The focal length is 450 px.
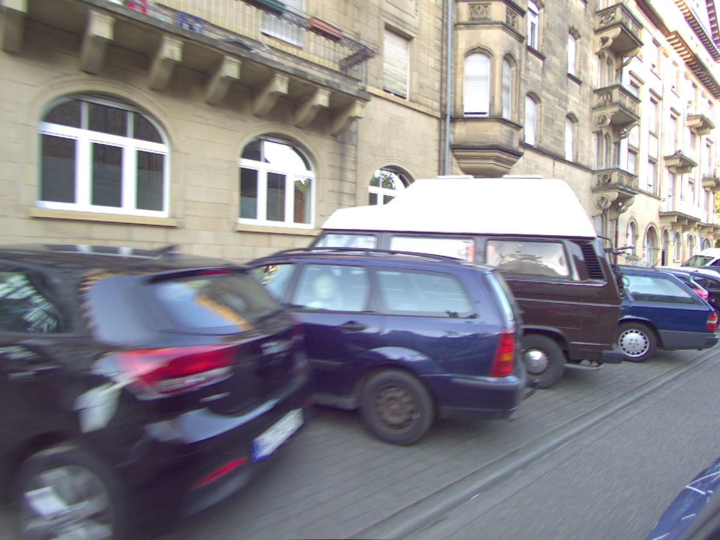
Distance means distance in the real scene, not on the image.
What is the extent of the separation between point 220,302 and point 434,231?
367 centimetres

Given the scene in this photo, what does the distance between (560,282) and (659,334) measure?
3.20 meters

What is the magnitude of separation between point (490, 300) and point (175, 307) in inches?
89.7

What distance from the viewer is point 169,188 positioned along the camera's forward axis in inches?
313

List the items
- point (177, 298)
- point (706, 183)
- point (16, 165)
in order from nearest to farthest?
point (177, 298), point (16, 165), point (706, 183)

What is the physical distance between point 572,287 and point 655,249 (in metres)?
28.7

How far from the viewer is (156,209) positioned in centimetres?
791

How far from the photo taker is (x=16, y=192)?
6.29 metres

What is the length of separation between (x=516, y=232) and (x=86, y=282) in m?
4.72

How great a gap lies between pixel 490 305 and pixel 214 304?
206cm

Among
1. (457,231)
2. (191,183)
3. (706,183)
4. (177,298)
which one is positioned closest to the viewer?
(177,298)

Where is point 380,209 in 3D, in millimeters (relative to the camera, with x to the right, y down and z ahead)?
(278, -805, 6129)

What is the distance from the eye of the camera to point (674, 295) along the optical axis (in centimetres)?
826

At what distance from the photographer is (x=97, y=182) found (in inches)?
285

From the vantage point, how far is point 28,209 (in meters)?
6.41

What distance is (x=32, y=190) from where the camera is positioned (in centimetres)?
644

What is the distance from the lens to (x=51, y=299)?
7.14 ft

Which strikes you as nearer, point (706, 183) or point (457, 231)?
point (457, 231)

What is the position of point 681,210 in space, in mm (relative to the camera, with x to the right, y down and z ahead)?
(19441, -3484, 27880)

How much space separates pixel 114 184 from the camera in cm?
744

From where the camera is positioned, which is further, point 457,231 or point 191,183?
point 191,183

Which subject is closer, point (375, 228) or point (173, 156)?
point (375, 228)

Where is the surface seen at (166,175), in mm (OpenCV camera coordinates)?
(-3532, -1652, 7984)
